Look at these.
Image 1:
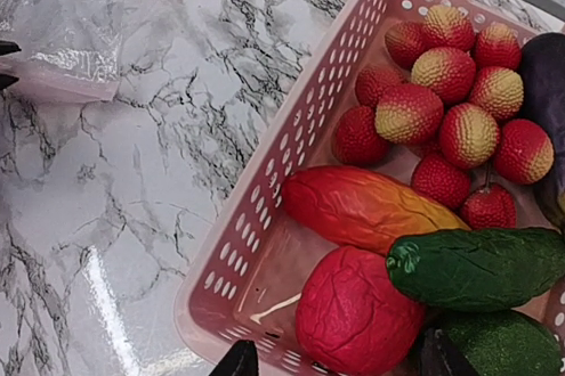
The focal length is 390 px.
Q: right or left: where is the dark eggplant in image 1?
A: right
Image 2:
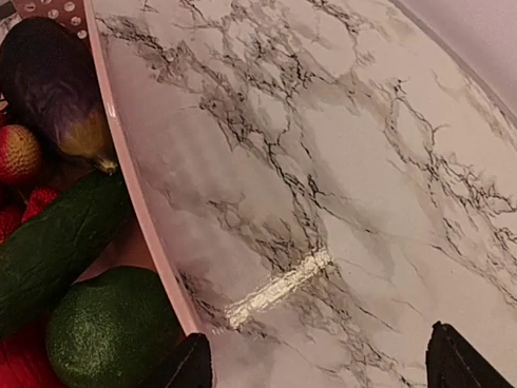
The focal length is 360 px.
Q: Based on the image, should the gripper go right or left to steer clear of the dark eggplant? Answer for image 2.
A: right
